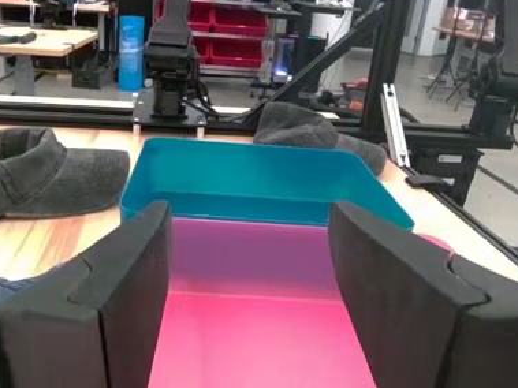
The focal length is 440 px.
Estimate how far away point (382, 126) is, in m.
0.792
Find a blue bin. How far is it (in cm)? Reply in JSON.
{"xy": [231, 182], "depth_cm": 54.2}
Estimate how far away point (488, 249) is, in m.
0.497
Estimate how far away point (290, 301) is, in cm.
38.7
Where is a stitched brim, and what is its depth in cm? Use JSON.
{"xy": [86, 187], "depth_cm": 52.0}
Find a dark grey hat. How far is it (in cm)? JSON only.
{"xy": [32, 178], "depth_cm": 48.4}
